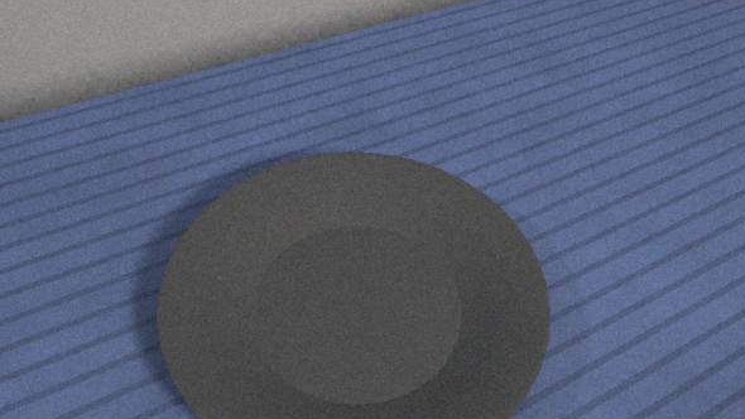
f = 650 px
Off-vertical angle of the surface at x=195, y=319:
63°
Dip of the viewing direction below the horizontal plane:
48°
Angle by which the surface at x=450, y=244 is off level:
25°
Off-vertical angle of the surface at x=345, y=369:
90°
